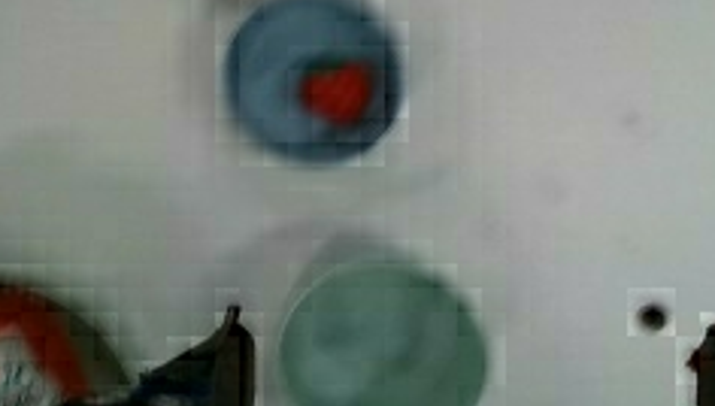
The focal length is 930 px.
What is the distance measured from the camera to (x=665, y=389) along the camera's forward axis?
22.81 inches

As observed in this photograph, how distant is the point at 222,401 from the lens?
124 millimetres

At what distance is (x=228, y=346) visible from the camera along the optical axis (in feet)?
0.471

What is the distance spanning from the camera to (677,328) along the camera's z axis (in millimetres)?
580

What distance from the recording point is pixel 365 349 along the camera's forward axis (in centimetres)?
56.5

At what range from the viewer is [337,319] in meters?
0.565

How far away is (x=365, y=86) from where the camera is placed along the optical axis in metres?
0.555

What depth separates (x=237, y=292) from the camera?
565 mm
